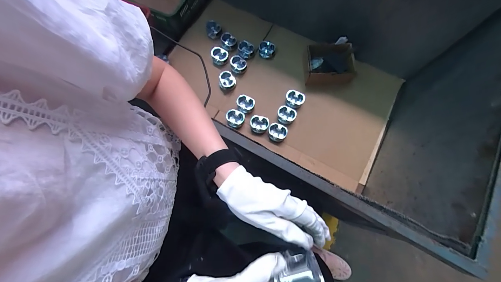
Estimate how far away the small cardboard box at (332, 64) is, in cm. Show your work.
Edges: (303, 64), (354, 64)
Physical size ~ 23.0 cm
Apparent size = 354 - 303 = 51 px
Focal length ~ 210 px
Depth = focal length * physical size / apparent size = 210 * 23.0 / 51 = 94.7 cm
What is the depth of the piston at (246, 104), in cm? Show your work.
Edges: (236, 99), (253, 108)
Physical size ~ 8.6 cm
Apparent size = sqrt((253 - 236)**2 + (108 - 99)**2) = 19 px
Depth = focal length * physical size / apparent size = 210 * 8.6 / 19 = 95.1 cm
